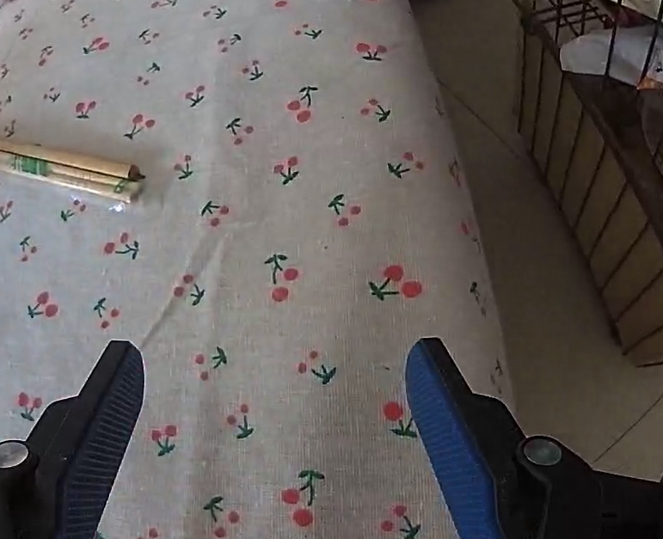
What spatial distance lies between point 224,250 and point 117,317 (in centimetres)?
5.1

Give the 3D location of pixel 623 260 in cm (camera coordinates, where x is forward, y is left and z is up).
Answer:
(34.7, -21.4, 0.2)

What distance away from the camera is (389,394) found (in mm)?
167

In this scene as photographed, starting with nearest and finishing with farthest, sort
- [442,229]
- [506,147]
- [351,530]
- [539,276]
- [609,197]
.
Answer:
[351,530] < [442,229] < [609,197] < [539,276] < [506,147]

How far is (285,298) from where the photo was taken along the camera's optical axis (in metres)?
0.187

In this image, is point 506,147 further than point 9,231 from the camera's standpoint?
Yes

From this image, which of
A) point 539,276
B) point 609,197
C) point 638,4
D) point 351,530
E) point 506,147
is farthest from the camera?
point 506,147

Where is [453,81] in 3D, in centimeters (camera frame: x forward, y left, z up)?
(57.1, -14.4, 21.2)

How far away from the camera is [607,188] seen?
33.0cm

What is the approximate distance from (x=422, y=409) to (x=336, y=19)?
0.626 feet

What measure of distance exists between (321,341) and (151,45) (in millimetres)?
184

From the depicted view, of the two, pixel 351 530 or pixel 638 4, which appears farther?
pixel 638 4

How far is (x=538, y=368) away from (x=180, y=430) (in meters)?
0.373

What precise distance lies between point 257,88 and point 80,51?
0.124 meters

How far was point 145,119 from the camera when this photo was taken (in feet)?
0.770

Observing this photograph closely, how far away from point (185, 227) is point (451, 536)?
0.152 metres

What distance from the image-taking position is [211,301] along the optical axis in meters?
0.193

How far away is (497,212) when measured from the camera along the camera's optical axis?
20.07 inches

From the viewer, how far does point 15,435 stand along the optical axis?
18.6cm

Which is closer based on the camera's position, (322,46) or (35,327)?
(35,327)

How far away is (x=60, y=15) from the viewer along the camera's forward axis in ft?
0.925

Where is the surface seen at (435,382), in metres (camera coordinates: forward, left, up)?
(0.106, -0.021, -0.023)

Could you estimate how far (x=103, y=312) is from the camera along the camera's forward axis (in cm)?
20.1
